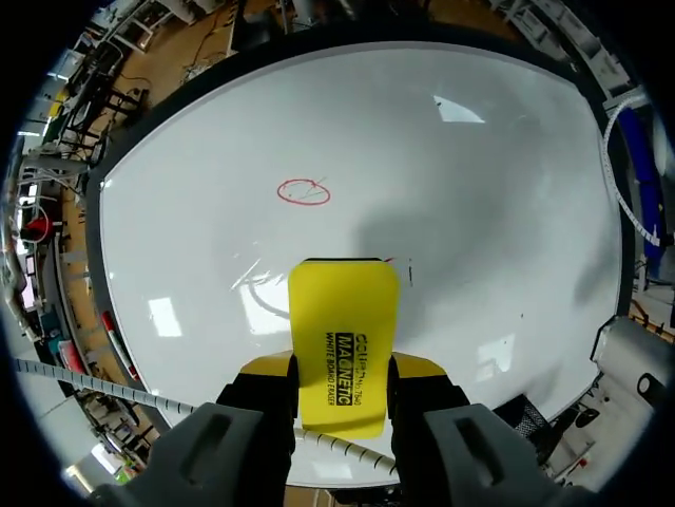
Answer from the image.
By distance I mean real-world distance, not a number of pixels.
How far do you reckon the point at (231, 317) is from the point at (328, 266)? About 0.16 m
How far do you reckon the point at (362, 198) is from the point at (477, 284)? About 0.13 m
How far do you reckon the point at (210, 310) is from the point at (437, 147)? About 0.26 m
